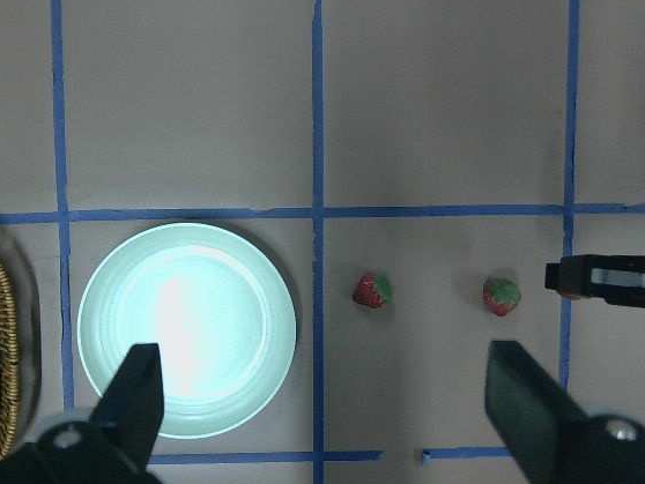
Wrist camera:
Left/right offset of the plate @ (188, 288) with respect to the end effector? Left 10.8 centimetres.
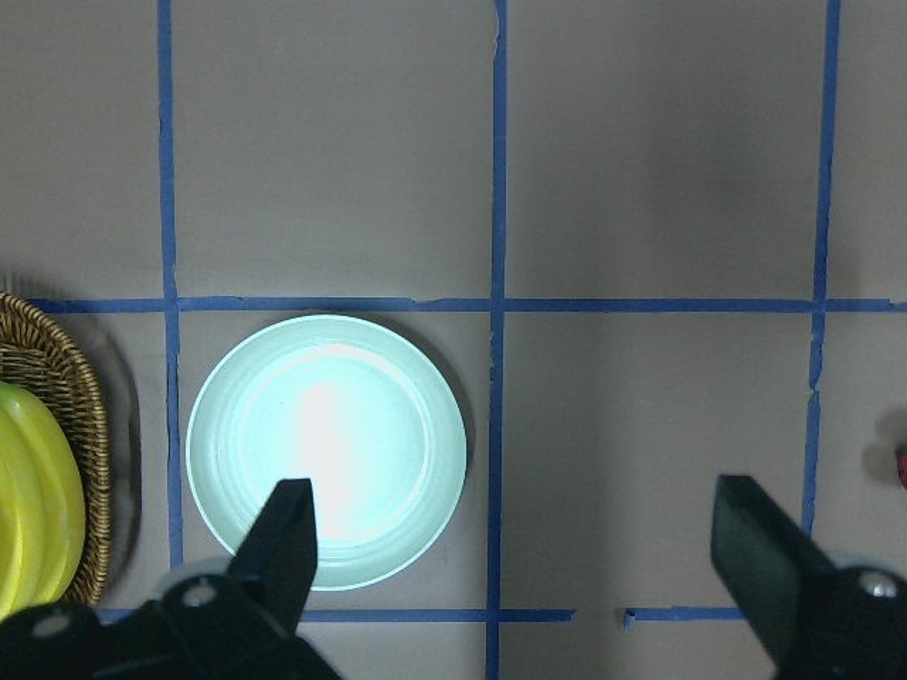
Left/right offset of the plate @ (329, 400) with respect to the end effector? Left 11.7 centimetres.
